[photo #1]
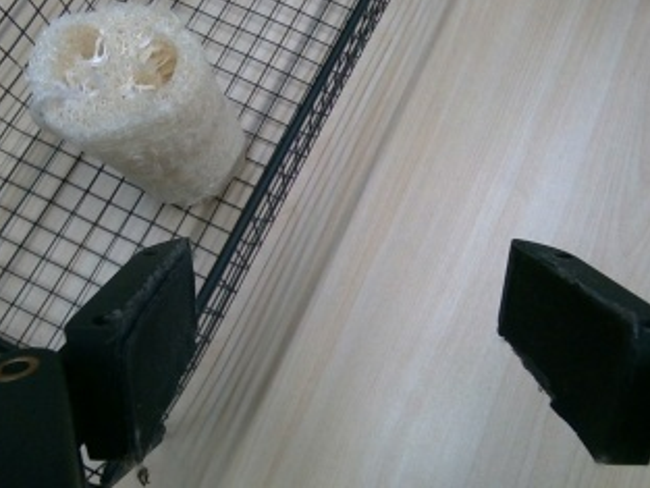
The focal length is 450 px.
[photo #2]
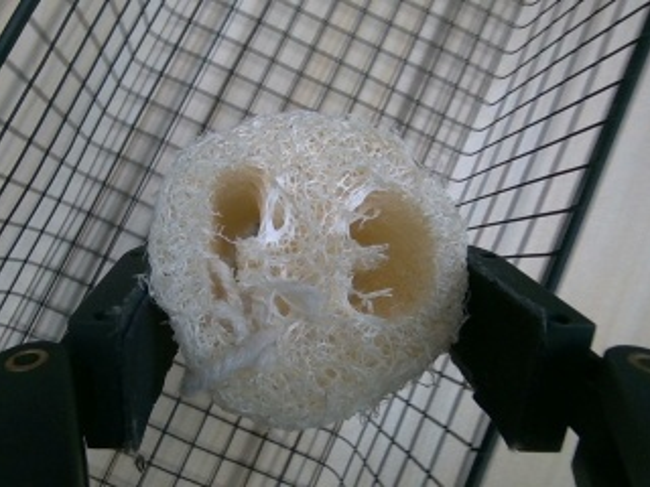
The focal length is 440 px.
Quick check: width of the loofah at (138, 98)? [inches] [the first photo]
2.3
